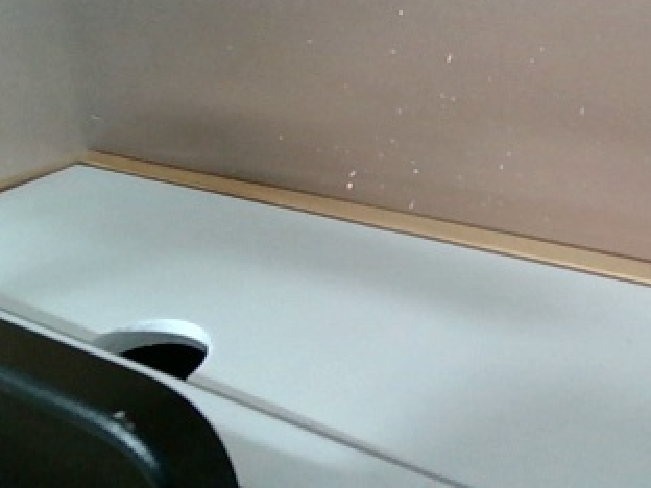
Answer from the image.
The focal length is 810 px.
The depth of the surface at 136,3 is 379 mm.
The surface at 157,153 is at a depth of 413 mm.
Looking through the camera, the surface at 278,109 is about 350 mm away.
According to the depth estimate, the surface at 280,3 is 325 mm from the camera.
